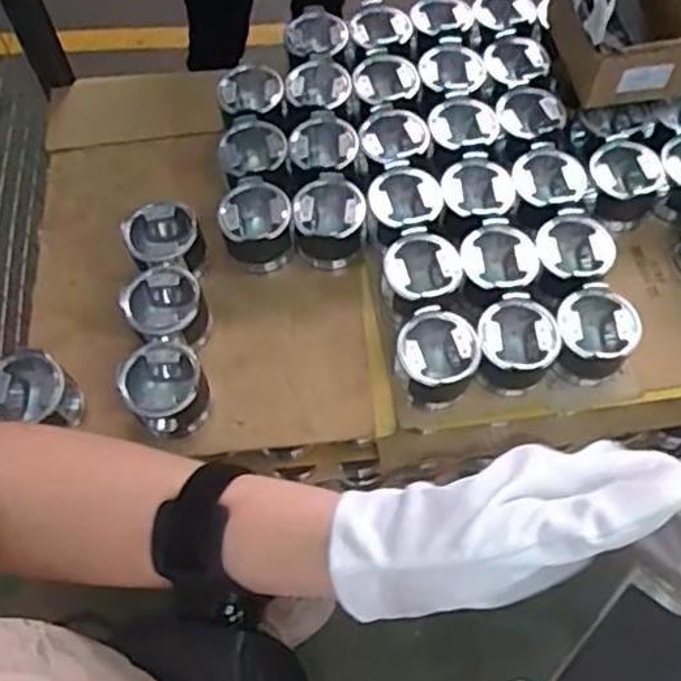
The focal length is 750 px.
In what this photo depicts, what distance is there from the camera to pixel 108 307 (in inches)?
40.93

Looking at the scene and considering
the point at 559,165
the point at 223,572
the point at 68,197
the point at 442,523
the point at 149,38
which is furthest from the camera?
the point at 149,38

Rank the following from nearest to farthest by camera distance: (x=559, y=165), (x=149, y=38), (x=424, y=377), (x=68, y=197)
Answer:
(x=424, y=377) → (x=559, y=165) → (x=68, y=197) → (x=149, y=38)

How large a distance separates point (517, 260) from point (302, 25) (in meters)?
0.52

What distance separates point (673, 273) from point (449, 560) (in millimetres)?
896

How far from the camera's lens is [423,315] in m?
0.92

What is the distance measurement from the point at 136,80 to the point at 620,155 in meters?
0.77

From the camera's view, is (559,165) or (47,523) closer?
(47,523)

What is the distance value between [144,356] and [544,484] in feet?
2.34

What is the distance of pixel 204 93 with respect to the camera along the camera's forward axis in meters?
1.21

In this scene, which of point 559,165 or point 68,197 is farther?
point 68,197

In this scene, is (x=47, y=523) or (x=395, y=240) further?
(x=395, y=240)

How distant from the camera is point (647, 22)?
1.05 meters

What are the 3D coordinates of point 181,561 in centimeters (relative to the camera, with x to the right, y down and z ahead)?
(-7.0, 9.7, 32.8)

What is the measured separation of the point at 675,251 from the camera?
105.9 centimetres

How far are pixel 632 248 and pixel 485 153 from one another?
0.25m

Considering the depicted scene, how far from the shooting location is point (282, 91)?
110.8 centimetres

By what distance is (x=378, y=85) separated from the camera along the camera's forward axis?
1138 millimetres

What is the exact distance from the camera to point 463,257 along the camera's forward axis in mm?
973

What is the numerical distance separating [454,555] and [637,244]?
909 millimetres

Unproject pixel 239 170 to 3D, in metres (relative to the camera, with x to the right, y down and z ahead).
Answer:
(-0.140, -0.236, 1.041)

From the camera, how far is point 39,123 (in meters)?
1.20

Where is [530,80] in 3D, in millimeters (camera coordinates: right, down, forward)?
(277, -379, 1094)
